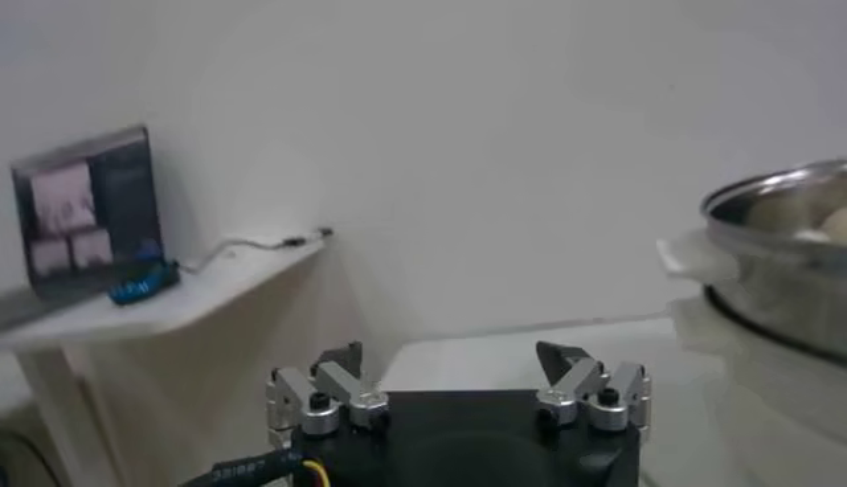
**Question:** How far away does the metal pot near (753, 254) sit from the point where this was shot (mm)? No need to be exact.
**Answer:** That's 276 mm.

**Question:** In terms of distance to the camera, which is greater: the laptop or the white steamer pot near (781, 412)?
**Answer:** It's the laptop.

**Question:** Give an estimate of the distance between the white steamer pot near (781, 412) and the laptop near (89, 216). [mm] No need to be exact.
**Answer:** It comes to 1081 mm.

